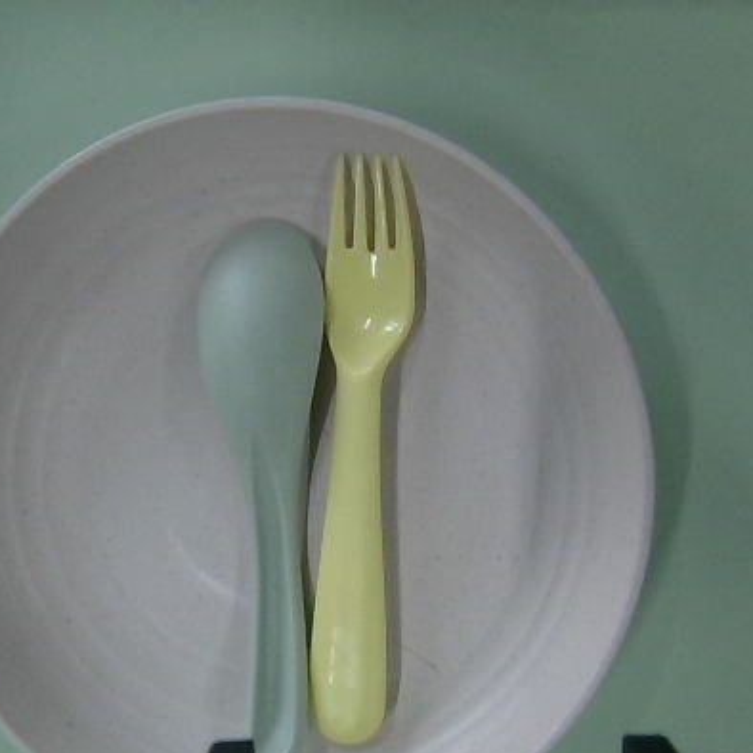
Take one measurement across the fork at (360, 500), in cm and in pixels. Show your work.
Physical span ≈ 15.9 cm
Opposite edges: (351, 744), (374, 158)
Apparent span = sqrt((374 - 351)^2 + (744 - 158)^2) = 586 px
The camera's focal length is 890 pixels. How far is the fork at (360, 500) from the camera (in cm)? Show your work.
Distance = focal length * physical span / apparent span = 890 * 15.9 / 586 = 24.1 cm
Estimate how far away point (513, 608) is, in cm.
24.7
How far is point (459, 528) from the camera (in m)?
0.250
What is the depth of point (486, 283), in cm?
24.0
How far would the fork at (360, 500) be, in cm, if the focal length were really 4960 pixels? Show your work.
Distance = focal length * physical span / apparent span = 4960 * 15.9 / 586 = 134.6 cm
